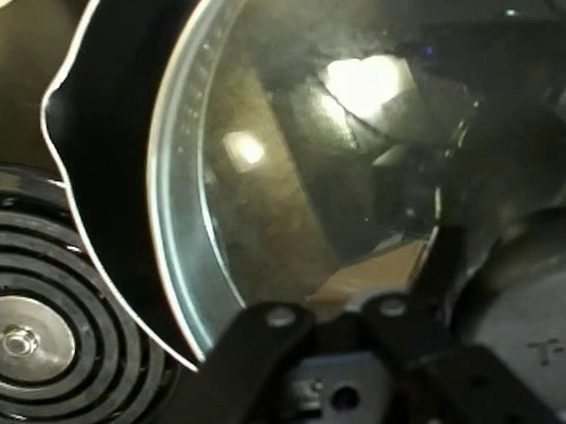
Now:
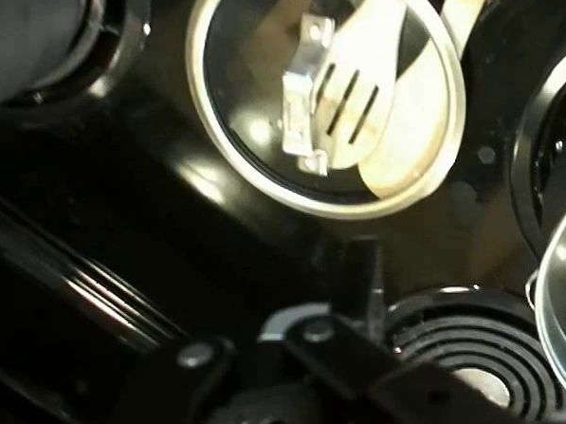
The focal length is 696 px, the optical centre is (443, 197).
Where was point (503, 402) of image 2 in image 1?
[64, 354]
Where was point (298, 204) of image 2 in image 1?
out of view
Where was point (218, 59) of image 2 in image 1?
out of view
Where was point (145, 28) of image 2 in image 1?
out of view
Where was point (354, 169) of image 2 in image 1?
out of view
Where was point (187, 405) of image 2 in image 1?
on the gripper
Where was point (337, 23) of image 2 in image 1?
out of view
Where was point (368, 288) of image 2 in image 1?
on the gripper
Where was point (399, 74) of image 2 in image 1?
out of view
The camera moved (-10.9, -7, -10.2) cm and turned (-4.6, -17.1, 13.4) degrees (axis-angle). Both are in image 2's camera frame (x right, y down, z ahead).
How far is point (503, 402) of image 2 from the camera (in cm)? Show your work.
Same point in image 1: (64, 354)
Lens distortion: small
Corrected for the turn = (64, 354) rotated by (4.6, 17.1, -13.4) degrees = (338, 335)
Disparity in x = 338 - 503 = -165 px
Pixels from centre = 338 - 443 = -105 px
Depth = (focal length · move right - pixels from centre · move ahead) / disparity = (696 · (-10.9) - (-105) · (-10.2)) / (-165) = (-7586.4 - 1071) / (-165) = -8657.4 / (-165) = 52.5 cm
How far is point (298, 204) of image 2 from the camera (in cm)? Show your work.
Same point in image 1: out of view, so can't triangulate
Depth ≈ 46.4 cm
